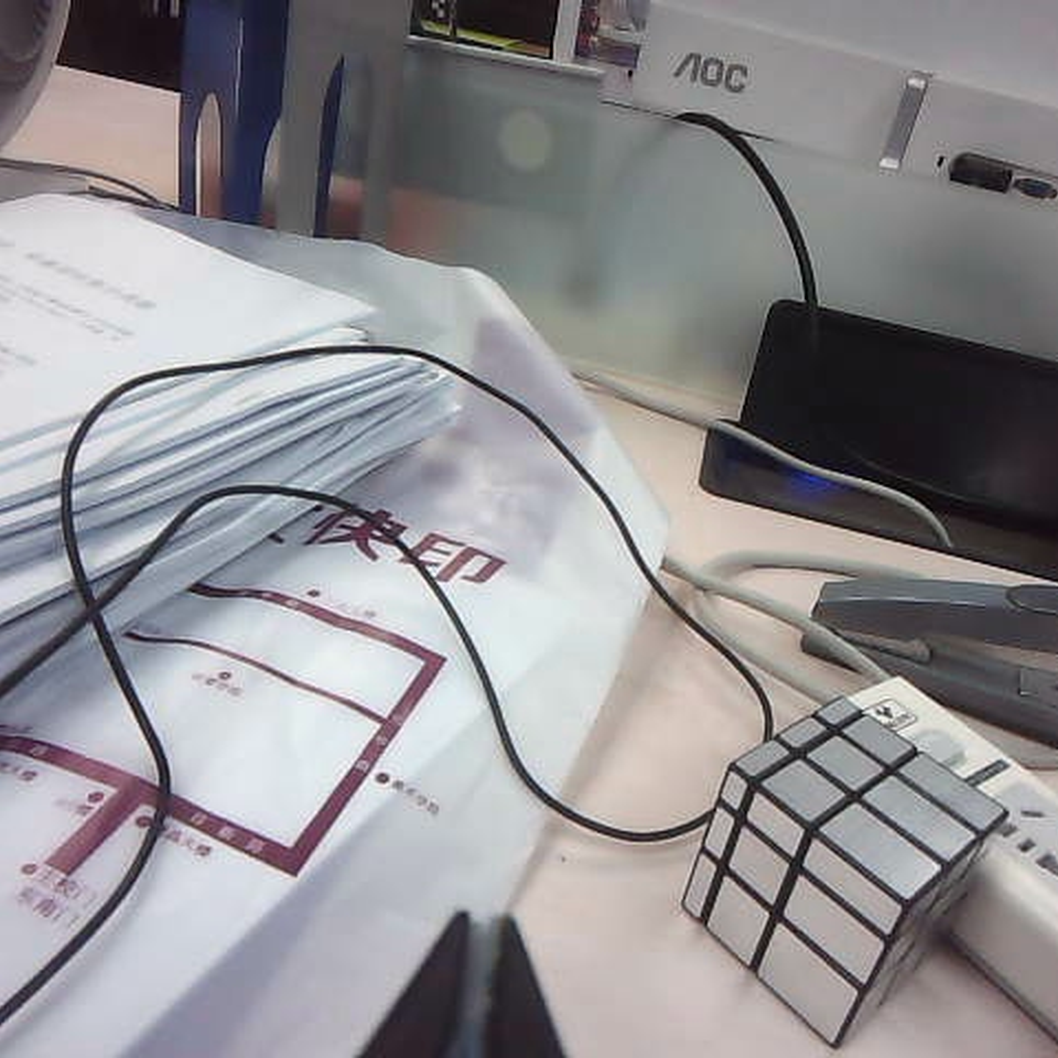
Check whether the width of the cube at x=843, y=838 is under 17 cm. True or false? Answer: true
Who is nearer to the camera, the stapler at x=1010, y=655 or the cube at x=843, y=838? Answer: cube
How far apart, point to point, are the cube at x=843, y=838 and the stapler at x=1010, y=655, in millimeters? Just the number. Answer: 185
